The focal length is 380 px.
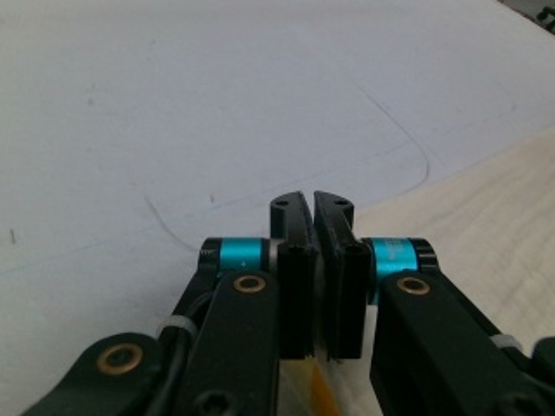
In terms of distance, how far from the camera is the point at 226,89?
19.5cm

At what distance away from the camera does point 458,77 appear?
11.00 inches

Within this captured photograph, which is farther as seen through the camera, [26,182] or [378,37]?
[378,37]

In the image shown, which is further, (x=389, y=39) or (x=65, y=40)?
(x=389, y=39)

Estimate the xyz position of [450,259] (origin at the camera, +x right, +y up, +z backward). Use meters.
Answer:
(0.073, -0.022, -0.159)

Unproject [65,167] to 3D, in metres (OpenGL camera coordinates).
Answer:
(-0.079, 0.015, -0.138)

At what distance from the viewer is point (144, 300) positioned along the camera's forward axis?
0.375 feet

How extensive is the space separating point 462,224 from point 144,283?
14.0 cm

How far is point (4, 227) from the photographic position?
4.61 inches

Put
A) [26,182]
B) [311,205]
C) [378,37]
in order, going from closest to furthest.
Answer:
[26,182] < [311,205] < [378,37]

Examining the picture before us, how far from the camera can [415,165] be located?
195 mm

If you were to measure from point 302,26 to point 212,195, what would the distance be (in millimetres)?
176

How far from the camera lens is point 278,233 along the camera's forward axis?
10.0cm

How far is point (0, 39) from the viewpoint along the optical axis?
0.572 feet

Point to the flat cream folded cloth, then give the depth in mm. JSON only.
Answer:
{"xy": [528, 215], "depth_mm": 193}

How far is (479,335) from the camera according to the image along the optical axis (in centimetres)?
5.8

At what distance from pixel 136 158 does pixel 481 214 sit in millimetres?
161

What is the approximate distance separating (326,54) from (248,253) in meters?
0.20
